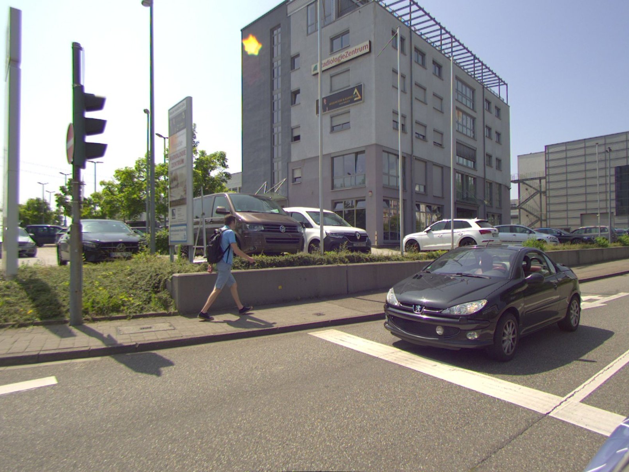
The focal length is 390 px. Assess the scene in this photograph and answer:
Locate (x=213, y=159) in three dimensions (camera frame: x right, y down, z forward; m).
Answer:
(-5.42, -3.94, 21.08)

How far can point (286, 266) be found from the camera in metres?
8.65

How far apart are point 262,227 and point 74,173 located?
166 inches

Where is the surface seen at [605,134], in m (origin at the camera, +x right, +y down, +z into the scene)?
(41.36, -13.86, 54.63)

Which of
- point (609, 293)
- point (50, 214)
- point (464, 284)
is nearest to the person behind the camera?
point (464, 284)

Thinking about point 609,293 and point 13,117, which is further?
point 609,293

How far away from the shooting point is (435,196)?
32.3 meters

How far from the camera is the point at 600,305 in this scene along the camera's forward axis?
8.59 meters

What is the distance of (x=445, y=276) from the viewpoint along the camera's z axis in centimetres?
546

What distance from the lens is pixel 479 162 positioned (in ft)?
128

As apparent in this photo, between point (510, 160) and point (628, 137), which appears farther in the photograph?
point (628, 137)

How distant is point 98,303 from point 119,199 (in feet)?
75.5

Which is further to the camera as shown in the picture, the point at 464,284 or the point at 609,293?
the point at 609,293

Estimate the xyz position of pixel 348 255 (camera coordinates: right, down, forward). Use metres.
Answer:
(0.87, 0.49, 10.02)

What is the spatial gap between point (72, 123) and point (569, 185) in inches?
2650

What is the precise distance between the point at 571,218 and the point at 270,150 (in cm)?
4881

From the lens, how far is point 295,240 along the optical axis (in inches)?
388

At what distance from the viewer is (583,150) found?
5669cm

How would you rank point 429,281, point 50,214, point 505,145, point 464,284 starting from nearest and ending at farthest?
point 464,284 < point 429,281 < point 505,145 < point 50,214

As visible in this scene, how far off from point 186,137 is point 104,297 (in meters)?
3.38

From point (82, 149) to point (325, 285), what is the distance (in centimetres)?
537

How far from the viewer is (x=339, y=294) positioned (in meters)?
9.20

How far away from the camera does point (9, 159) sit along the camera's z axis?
288 inches
